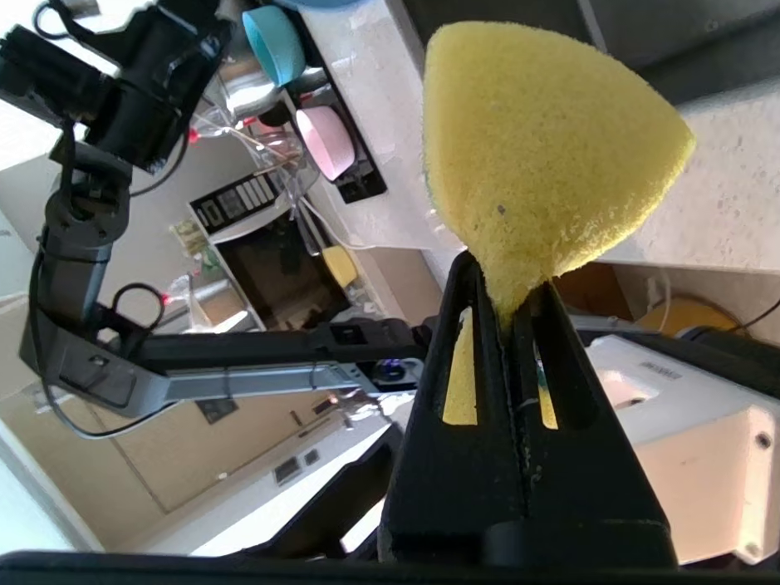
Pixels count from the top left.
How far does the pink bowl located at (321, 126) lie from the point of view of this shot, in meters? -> About 0.861 m.
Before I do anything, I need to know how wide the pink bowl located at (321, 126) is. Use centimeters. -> About 7.0 cm.
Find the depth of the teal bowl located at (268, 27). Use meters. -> About 0.811 m.
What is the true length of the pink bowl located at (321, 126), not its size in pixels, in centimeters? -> About 11.3 cm.
